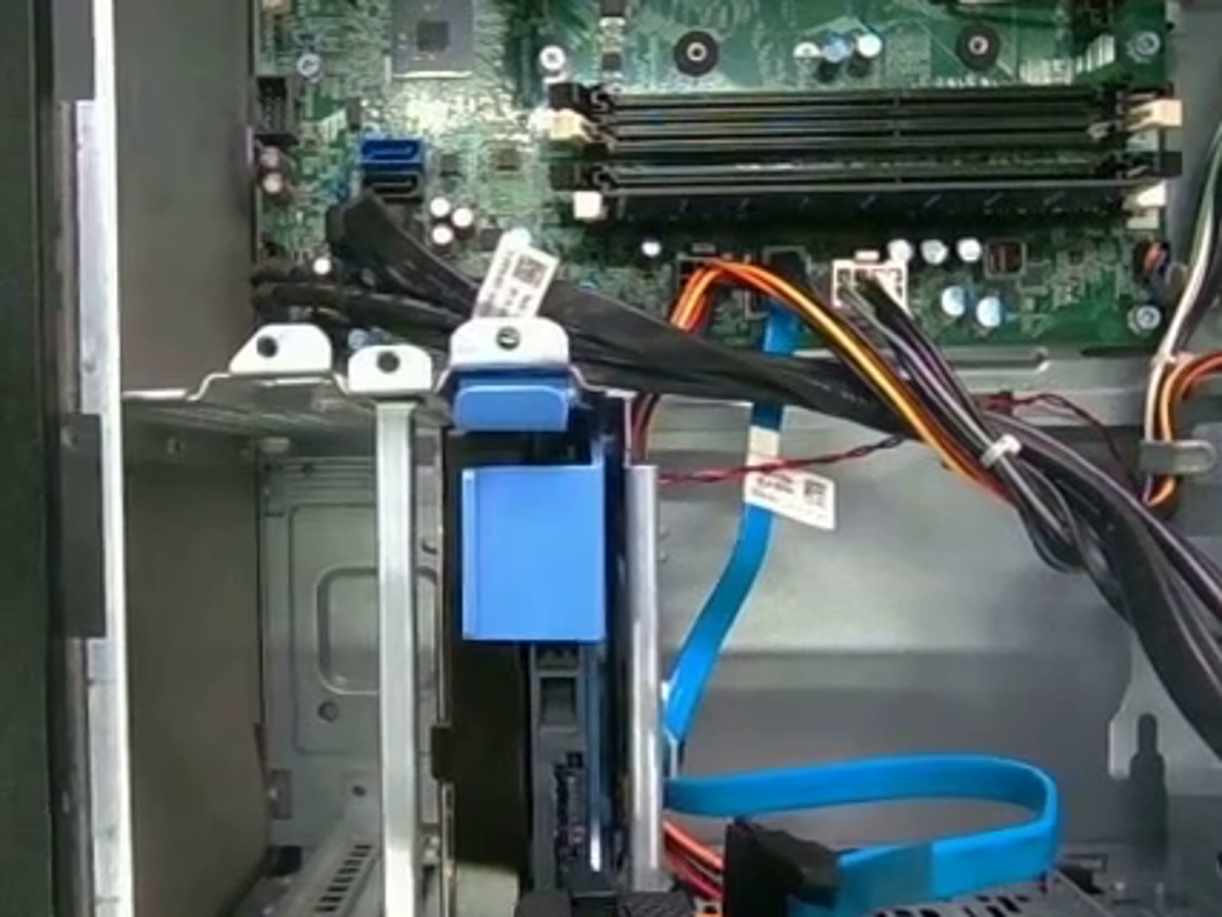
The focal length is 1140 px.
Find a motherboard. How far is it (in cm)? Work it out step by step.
Position in the image: (655, 38)
Edge pixels: (258, 78), (1169, 78)
Apparent span = 1169 - 258 = 911 px
Actual span ≈ 24.4 cm
Distance = focal length · actual span / apparent span = 1140 · 24.4 / 911 = 30.5 cm
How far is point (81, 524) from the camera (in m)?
0.16
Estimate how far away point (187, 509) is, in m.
0.26
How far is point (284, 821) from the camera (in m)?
0.32
